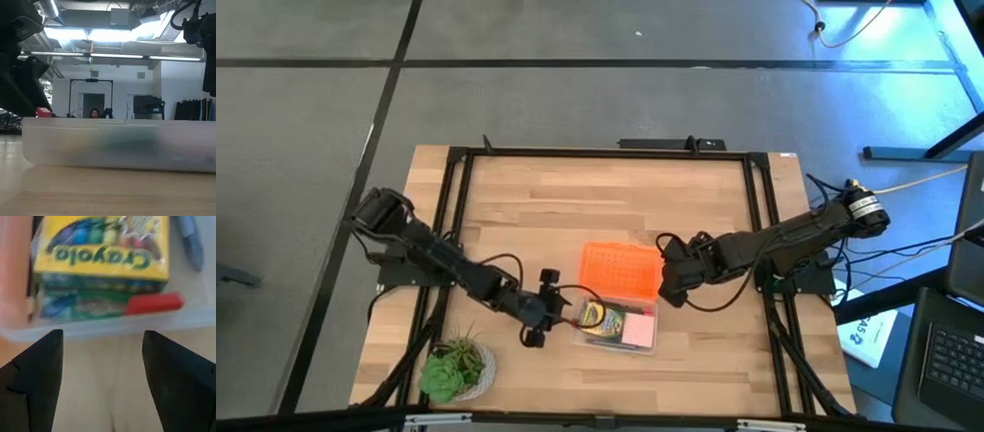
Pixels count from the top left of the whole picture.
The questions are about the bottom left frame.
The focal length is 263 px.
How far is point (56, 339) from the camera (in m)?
0.095
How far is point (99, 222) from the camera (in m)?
0.145
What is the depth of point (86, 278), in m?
0.140
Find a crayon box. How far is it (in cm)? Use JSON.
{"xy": [103, 224], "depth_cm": 14.4}
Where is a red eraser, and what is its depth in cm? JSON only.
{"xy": [154, 303], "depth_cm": 14.4}
